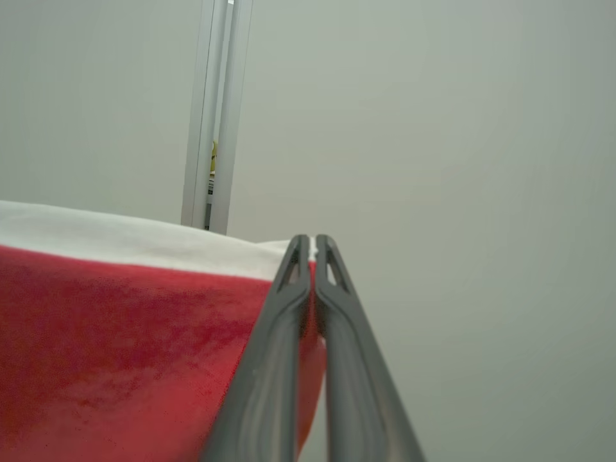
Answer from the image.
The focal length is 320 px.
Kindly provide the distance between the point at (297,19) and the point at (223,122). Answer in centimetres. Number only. 20.7
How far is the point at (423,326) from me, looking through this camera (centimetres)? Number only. 54.4
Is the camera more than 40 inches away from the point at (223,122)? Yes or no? No
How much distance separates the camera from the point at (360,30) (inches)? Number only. 19.8
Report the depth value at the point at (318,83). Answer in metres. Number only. 0.513
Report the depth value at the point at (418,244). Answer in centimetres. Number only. 53.1
